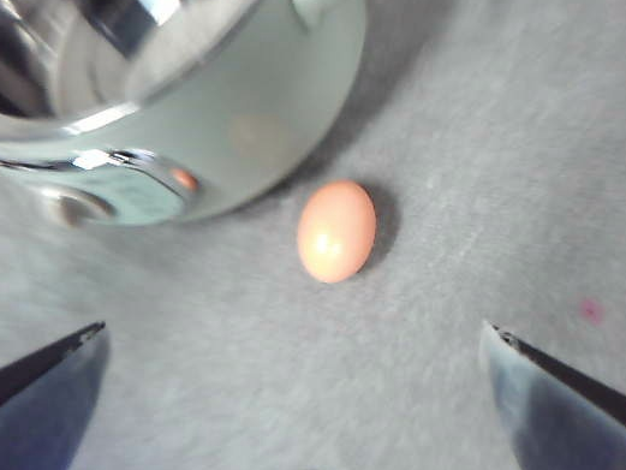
Query: Which is the more faraway one, point [188, 149] or point [512, 197]?
Result: point [512, 197]
Query: is point [325, 134] more distant from the lens than point [232, 124]
Result: yep
Query: Quick check: how far is point [188, 149] from point [512, 197]? In cm, please.
Result: 17.9 cm
Query: Need depth of point [85, 201] from the camera. In cm, please.
Result: 27.2 cm
Query: Compute the depth of point [346, 308] in camera coordinates. In cm, please.
Result: 31.4 cm
Query: Distance, point [232, 124] to point [85, 201]? In cm, please.
Result: 8.5 cm
Query: Kindly provide the distance between point [325, 134] and point [346, 308]. In cm, please.
Result: 10.4 cm
Query: How far into the scene is point [261, 284], counting from the camera? In cm, please.
Result: 33.4 cm
